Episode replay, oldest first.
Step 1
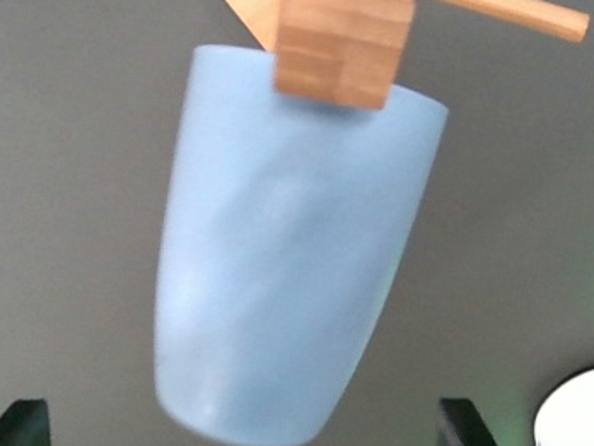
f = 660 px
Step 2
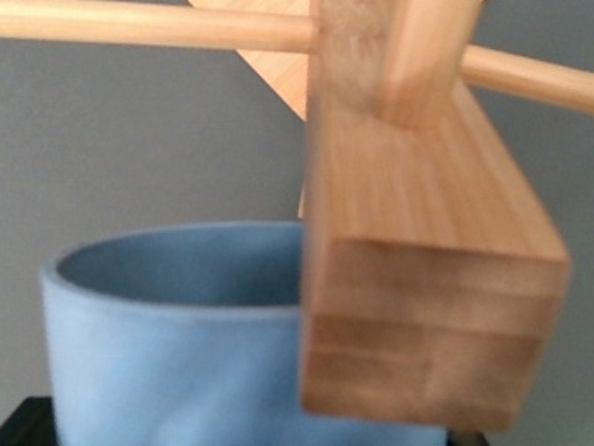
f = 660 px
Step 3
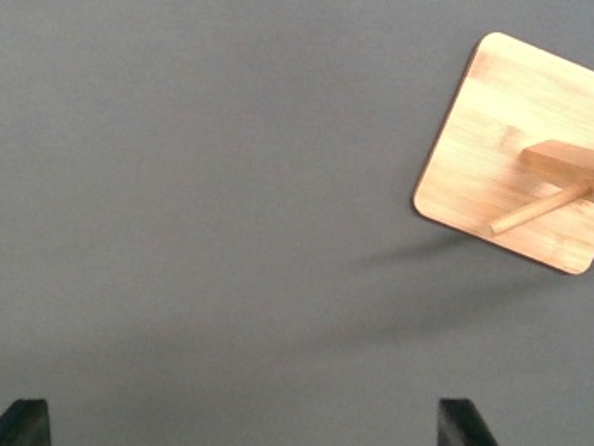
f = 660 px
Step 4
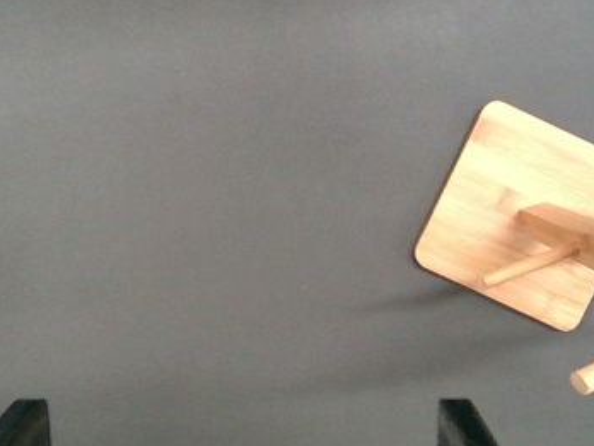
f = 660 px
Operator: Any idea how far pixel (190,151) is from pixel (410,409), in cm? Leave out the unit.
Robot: 31.5
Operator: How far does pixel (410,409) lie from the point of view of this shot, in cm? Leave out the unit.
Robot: 62.7
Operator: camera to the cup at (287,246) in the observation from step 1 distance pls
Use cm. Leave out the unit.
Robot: 17.3
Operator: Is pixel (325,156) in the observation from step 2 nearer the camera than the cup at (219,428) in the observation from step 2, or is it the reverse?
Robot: pixel (325,156) in the observation from step 2
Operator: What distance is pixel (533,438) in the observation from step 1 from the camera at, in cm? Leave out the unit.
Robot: 66.9
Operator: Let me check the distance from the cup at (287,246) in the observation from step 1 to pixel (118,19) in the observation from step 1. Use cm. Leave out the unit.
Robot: 35.4
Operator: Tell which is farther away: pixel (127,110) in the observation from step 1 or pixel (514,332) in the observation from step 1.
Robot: pixel (514,332) in the observation from step 1
